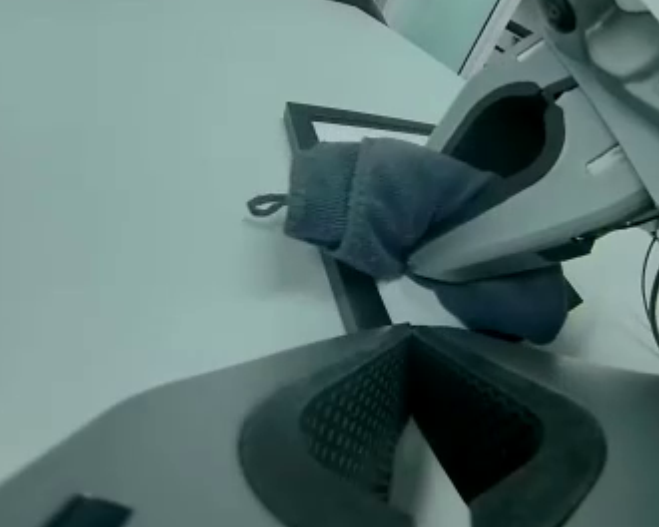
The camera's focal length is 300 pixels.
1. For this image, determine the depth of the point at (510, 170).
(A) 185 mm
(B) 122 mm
B
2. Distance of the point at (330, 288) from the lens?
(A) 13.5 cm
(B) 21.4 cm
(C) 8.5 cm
A
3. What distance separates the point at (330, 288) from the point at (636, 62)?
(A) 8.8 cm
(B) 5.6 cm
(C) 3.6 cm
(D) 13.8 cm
D
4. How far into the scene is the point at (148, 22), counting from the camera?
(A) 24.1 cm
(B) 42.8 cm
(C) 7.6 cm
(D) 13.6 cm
A
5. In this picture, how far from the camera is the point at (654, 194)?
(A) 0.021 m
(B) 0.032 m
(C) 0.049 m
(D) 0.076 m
C
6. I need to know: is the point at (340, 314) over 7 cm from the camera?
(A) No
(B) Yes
B
